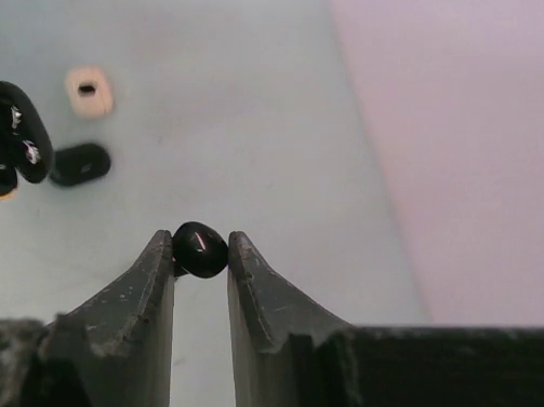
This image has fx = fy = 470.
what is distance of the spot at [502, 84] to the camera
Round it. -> 63 cm
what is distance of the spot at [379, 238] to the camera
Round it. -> 73 cm
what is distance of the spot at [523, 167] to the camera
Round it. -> 64 cm
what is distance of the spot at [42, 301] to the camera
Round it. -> 40 cm
